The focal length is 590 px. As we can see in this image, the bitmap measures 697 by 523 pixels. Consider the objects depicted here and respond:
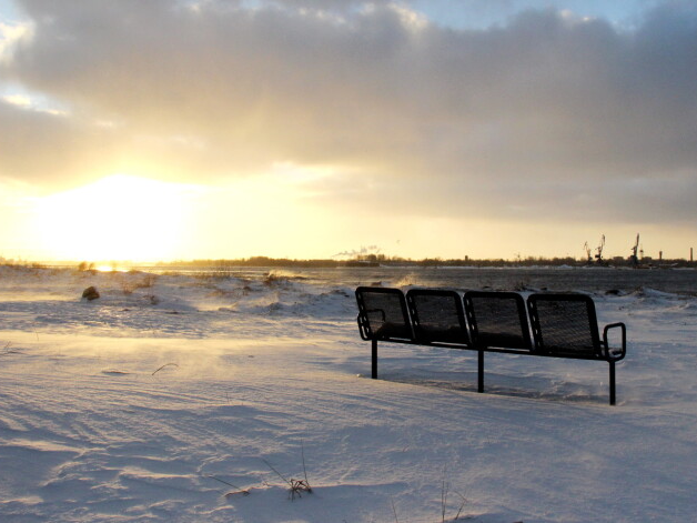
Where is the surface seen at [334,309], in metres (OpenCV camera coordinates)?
(-0.41, 1.42, 17.44)

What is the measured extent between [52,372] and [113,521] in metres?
3.25

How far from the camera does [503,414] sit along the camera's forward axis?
15.4 ft

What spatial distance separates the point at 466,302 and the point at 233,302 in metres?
13.1

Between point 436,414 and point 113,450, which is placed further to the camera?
point 436,414

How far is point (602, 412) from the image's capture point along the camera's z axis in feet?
15.9

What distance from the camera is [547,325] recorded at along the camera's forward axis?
559 centimetres

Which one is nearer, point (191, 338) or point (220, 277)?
point (191, 338)

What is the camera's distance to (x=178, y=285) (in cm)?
2110

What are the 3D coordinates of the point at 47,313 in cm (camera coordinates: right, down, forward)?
(-642, 111, 1258)

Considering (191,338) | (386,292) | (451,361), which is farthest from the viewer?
(191,338)

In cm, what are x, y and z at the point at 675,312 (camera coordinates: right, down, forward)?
(939, 147, 1684)

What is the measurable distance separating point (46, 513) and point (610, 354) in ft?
15.9

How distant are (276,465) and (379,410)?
129 cm

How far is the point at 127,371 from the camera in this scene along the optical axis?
5915 mm

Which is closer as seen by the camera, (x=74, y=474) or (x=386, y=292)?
(x=74, y=474)

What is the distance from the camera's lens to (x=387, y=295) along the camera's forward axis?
654cm

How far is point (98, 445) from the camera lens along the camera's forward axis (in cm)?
368

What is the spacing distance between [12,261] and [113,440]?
79.0 feet

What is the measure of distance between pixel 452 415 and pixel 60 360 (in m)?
4.26

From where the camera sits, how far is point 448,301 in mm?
6076

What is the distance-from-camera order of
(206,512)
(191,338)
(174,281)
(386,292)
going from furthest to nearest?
(174,281) → (191,338) → (386,292) → (206,512)

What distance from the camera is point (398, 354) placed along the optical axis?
8.47m
